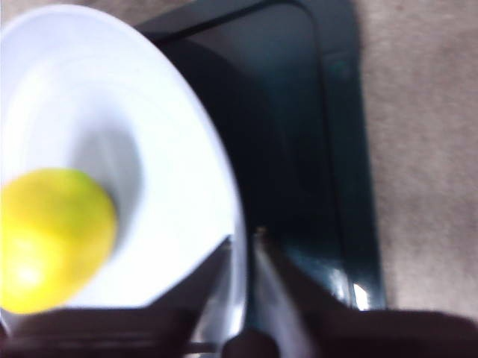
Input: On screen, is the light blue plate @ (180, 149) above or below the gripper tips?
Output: Above.
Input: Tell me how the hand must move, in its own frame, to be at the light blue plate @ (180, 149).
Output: 3.0 cm left, 2.9 cm up, 4.2 cm forward.
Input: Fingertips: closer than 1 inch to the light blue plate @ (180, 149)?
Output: No
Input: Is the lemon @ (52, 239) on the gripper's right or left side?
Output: Left.
